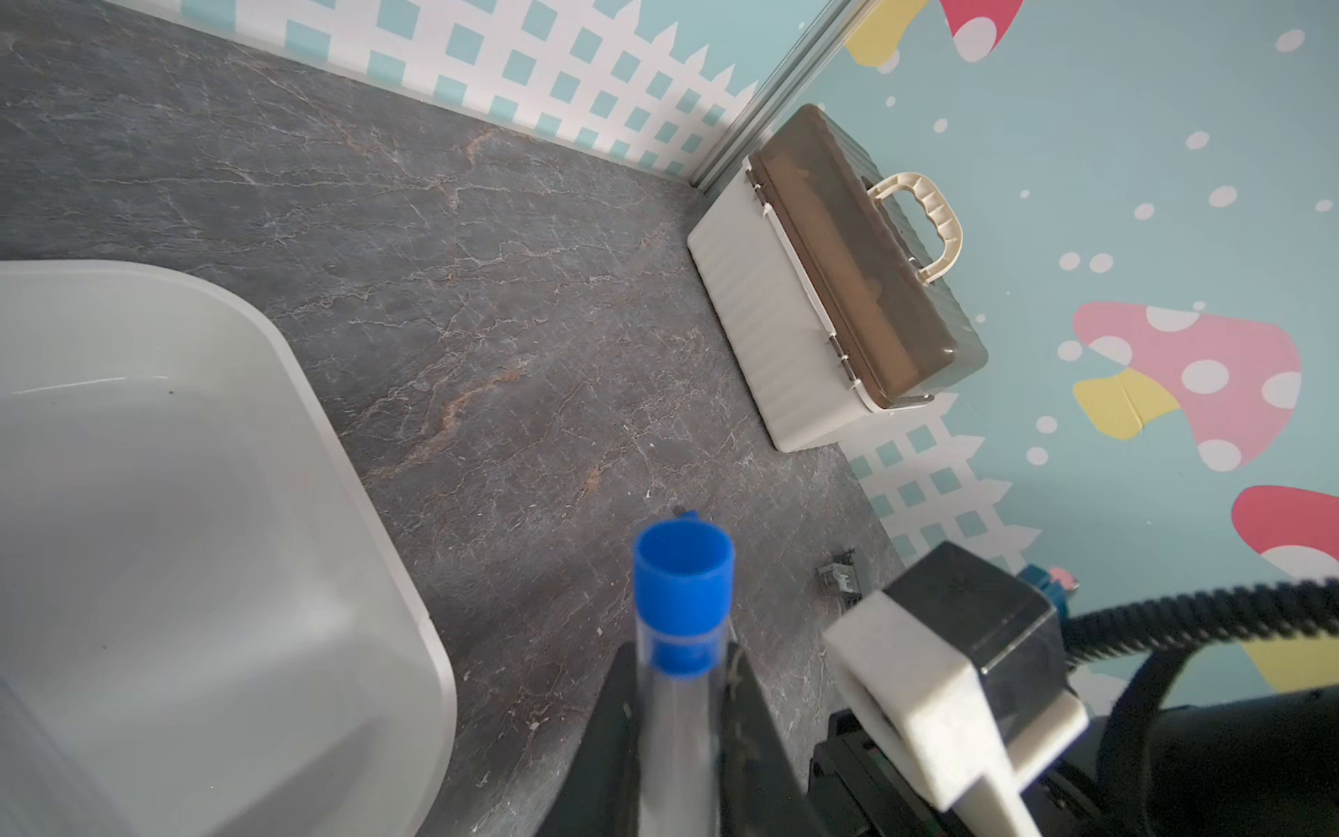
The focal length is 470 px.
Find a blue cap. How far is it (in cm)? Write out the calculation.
Position in the image: (685, 550)
Endpoints: (634, 593), (732, 598)
Size in pixels = √((732 − 634)² + (598 − 593)²) = 98 px
Physical size ≈ 1.4 cm
Distance from the camera = focal length × physical size ÷ size in pixels = 470 × 1.4 ÷ 98 = 6.7 cm
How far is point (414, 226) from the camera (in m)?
0.366
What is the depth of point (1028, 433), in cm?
56.0
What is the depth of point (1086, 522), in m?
0.536
